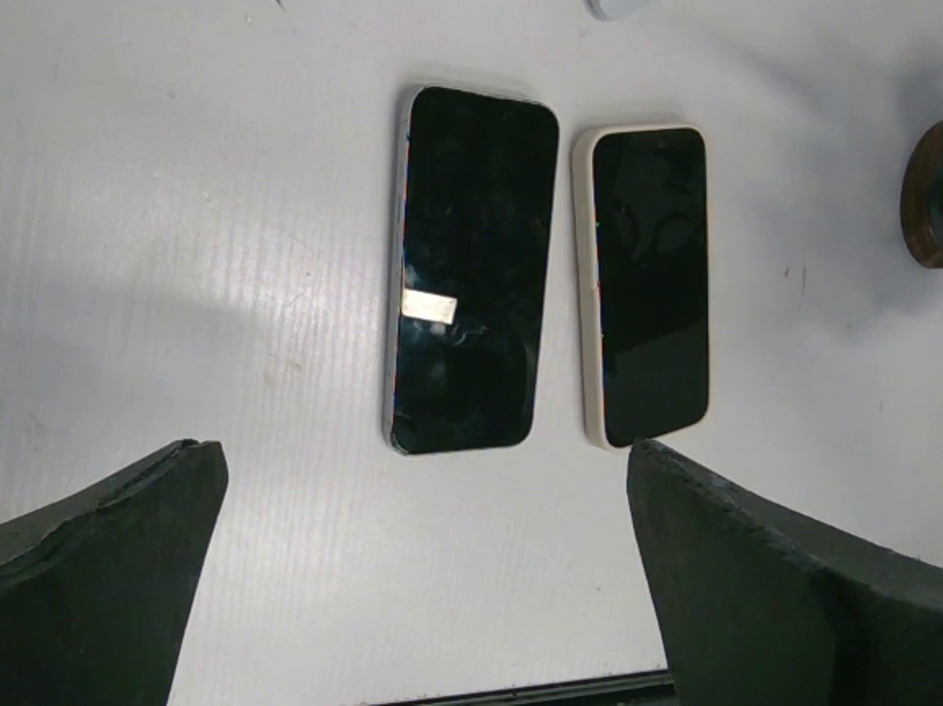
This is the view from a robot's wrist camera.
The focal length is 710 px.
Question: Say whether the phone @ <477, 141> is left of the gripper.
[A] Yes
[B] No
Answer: B

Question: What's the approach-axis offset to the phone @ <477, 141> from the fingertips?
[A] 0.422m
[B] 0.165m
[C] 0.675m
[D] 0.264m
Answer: B

